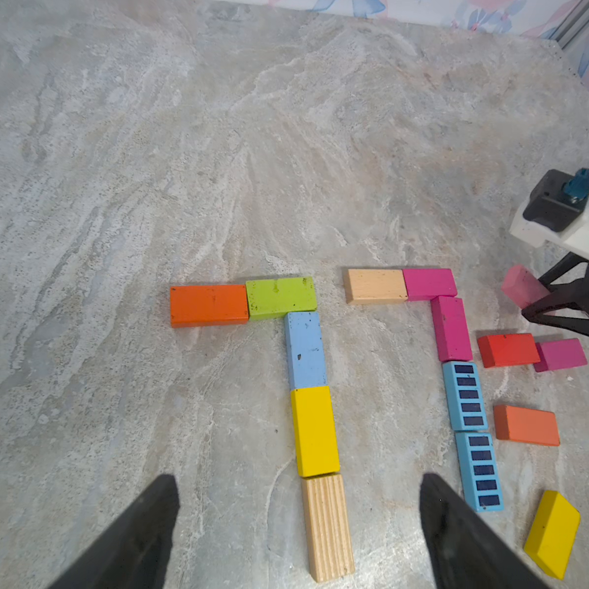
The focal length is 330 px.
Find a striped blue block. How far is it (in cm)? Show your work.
Location: (476, 452)
Opposite edges: (461, 474), (497, 468)
Apparent size = sqrt((497 - 461)**2 + (474 - 468)**2) = 36 px
Actual size ~ 3.2 cm
Depth = focal length * actual size / apparent size = 330 * 3.2 / 36 = 29.3 cm
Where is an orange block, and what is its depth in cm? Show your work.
Location: (200, 304)
Opposite edges: (170, 307), (247, 303)
Apparent size = sqrt((247 - 170)**2 + (307 - 303)**2) = 77 px
Actual size ~ 6.0 cm
Depth = focal length * actual size / apparent size = 330 * 6.0 / 77 = 25.7 cm
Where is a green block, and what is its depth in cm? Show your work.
Location: (276, 296)
Opposite edges: (248, 301), (315, 293)
Apparent size = sqrt((315 - 248)**2 + (301 - 293)**2) = 67 px
Actual size ~ 6.0 cm
Depth = focal length * actual size / apparent size = 330 * 6.0 / 67 = 29.6 cm
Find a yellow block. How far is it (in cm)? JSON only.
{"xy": [548, 544], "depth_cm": 28.0}
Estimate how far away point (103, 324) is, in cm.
25.7
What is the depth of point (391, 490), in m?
0.27
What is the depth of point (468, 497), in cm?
28.3
